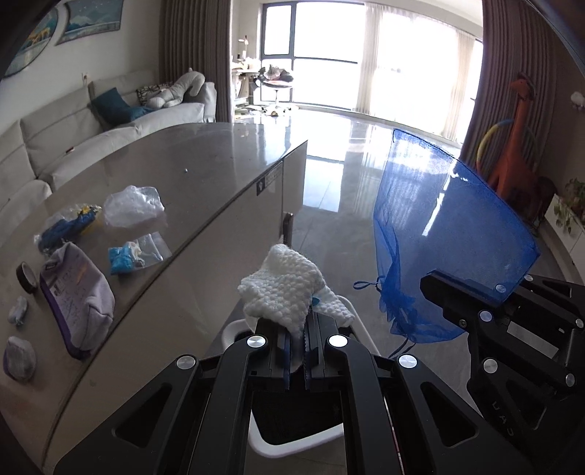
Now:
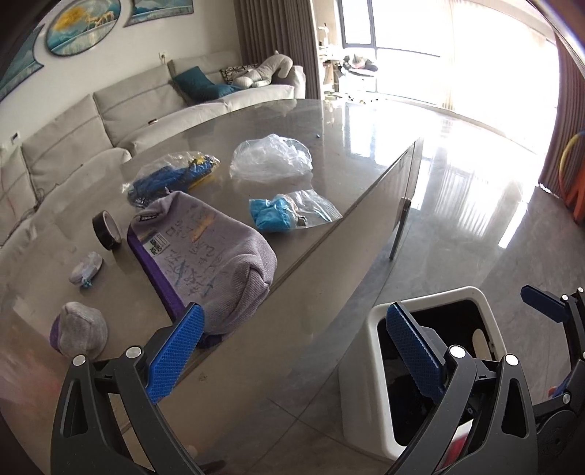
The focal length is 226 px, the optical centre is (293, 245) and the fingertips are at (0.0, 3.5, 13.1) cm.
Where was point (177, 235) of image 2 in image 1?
[69, 280]
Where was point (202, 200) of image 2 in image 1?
[83, 249]
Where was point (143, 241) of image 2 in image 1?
[49, 285]
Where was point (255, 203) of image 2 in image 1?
[112, 251]
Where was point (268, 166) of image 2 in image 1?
[126, 215]
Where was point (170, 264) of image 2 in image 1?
[65, 303]
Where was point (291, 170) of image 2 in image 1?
[144, 216]
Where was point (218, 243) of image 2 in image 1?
[87, 286]
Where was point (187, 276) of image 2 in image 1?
[72, 312]
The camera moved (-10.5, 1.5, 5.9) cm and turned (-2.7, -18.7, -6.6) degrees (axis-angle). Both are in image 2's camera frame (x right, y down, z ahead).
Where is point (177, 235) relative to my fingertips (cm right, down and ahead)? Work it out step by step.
Match in image 1: (69, 280)
Lens distortion: too large to triangulate
Depth by eye ≈ 20.6 cm
Right of the camera ≈ -11.7 cm
Down from the camera ≈ -1.0 cm
From the fingertips = (right, down, depth) - fingertips = (-11.7, -1.0, 20.6) - (0.0, 3.5, 13.1) = (-11.7, -4.5, 7.5) cm
Would closing now pinch that exact spot? no
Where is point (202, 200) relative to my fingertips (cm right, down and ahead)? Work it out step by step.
Match in image 1: (83, 249)
Lens distortion: too large to triangulate
Depth by eye ≈ 26.4 cm
Right of the camera ≈ -11.4 cm
Down from the camera ≈ -5.7 cm
From the fingertips = (right, down, depth) - fingertips = (-11.4, -5.7, 26.4) - (0.0, 3.5, 13.1) = (-11.4, -9.2, 13.3) cm
Would closing now pinch that exact spot? no
